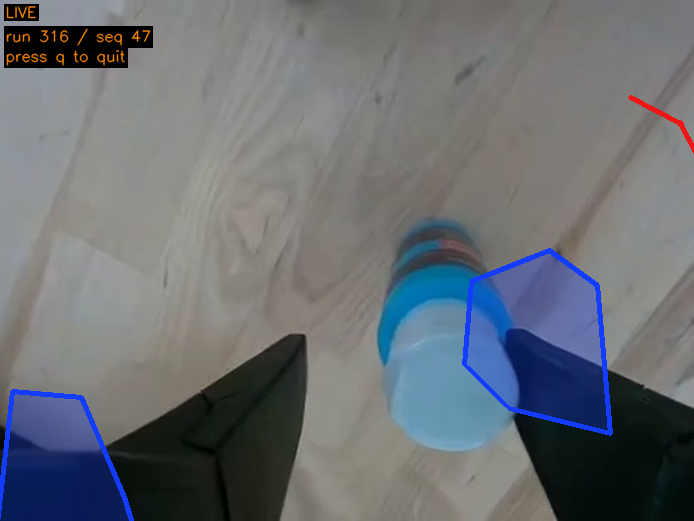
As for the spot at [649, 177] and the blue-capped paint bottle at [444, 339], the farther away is the spot at [649, 177].
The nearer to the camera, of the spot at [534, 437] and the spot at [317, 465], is the spot at [534, 437].
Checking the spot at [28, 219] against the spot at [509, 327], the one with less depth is the spot at [509, 327].
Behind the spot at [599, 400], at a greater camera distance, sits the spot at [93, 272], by 15.4 centimetres.
